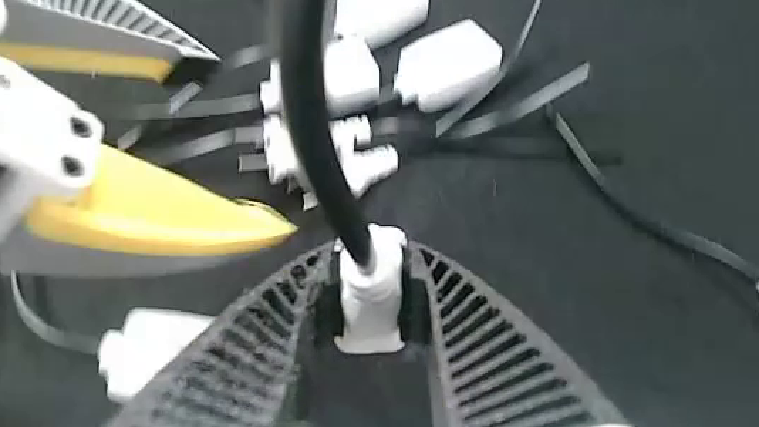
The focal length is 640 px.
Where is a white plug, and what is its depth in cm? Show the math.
Pixel: (368, 306)
Endpoints: (339, 289), (402, 290)
Size in pixels = √((402 - 339)² + (290 - 289)²) = 63 px
Real size ≈ 1.2 cm
Distance from the camera = focal length × real size / size in pixels = 640 × 1.2 / 63 = 12.2 cm
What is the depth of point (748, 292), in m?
0.267
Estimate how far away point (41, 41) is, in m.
0.187
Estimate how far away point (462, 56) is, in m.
0.319
